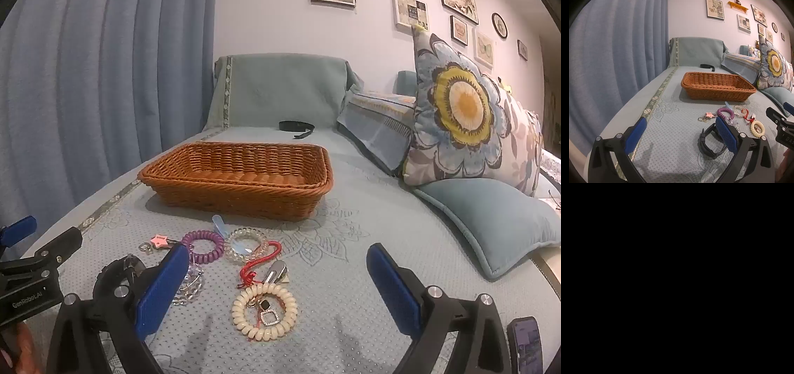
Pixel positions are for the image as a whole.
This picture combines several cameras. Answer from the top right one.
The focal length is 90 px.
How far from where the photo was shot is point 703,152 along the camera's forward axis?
13.4 centimetres

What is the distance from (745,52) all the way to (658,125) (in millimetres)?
1575

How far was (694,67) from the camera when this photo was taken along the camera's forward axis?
1021 millimetres

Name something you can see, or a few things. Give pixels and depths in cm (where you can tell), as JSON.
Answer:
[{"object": "black watch", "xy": [709, 142], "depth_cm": 15.5}, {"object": "cream coil bracelet", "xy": [757, 128]}, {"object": "brown wicker basket", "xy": [716, 87]}, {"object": "purple coil bracelet", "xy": [724, 112]}, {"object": "pink star keychain", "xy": [707, 114], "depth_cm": 22.0}]

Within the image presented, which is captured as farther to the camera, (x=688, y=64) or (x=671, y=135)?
(x=688, y=64)

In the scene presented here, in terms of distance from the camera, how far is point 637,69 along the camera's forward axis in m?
0.558

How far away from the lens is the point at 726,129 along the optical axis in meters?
0.077

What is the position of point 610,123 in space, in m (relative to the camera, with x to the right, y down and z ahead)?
(-0.239, 0.103, 0.203)

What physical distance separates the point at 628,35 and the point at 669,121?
1.626 feet

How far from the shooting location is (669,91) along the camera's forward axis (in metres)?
0.385

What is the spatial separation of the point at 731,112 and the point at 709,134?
0.358 ft

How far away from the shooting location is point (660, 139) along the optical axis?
0.167 metres

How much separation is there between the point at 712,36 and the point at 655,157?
1.525 m

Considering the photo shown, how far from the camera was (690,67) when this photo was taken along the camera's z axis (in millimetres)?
1078

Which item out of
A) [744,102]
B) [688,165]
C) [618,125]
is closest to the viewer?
[688,165]

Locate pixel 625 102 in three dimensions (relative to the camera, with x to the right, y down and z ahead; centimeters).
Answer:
(-32.0, 5.4, 42.3)

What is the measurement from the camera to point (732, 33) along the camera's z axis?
3.370 ft

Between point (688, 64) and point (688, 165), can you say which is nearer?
point (688, 165)
